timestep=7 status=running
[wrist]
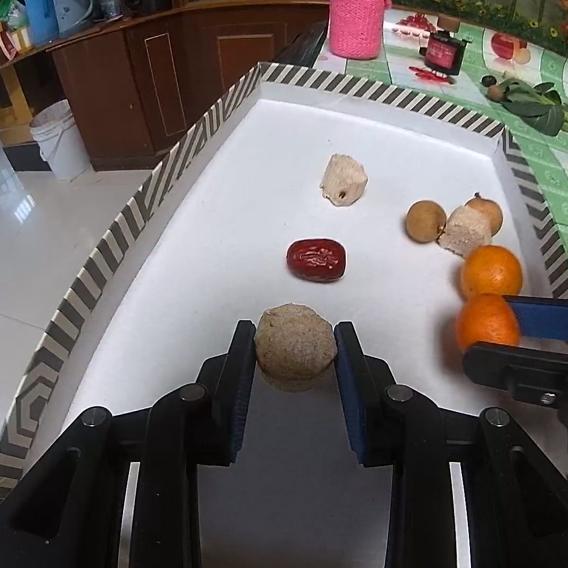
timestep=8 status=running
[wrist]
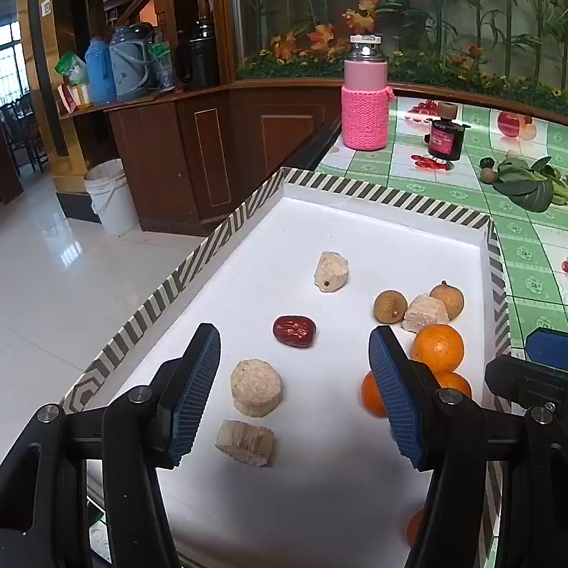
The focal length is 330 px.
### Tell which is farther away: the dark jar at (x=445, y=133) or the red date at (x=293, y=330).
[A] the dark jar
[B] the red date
[A]

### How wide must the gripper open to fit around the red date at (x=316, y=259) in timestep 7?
2.8 cm.

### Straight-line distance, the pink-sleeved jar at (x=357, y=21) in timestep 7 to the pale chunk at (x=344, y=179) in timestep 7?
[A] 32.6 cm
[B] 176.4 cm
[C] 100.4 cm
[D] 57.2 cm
[A]

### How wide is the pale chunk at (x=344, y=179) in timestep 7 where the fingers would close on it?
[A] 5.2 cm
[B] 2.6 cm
[B]

